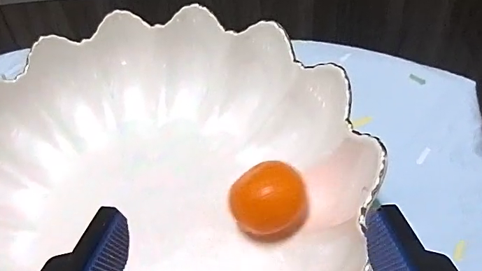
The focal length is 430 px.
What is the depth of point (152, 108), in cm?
32.1
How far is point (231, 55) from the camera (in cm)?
30.4
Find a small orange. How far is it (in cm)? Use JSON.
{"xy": [269, 195], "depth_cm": 22.8}
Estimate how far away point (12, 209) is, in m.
0.264
